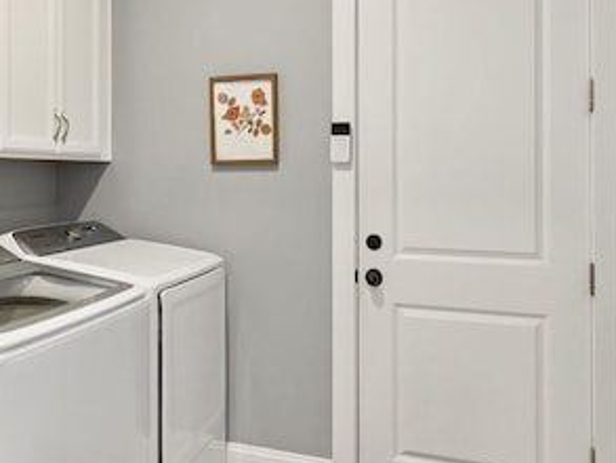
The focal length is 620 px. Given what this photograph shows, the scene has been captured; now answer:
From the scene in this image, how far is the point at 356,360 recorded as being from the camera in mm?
2501

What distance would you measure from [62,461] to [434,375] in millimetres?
1439

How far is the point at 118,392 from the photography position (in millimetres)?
1688

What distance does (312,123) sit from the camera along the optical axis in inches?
97.1

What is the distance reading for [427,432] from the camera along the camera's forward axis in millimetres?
2473

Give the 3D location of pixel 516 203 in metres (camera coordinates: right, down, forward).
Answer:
(0.73, -0.11, 2.32)

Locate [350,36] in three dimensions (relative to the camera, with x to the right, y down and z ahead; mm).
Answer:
(152, -755, 2369)

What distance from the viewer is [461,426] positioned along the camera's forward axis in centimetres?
244

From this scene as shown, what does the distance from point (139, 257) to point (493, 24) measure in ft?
5.06

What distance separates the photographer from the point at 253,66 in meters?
2.50

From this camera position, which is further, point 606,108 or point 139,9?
point 139,9

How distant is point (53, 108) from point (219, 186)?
74 centimetres

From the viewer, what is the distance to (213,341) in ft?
7.95

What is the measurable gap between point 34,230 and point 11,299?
642mm

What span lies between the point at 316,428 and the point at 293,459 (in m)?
0.17

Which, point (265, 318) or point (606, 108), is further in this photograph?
point (265, 318)

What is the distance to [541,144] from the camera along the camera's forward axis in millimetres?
2279

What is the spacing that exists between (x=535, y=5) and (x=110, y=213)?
190 centimetres

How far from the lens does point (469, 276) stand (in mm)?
2378

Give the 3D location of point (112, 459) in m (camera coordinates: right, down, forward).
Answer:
(-0.53, 0.61, 1.67)
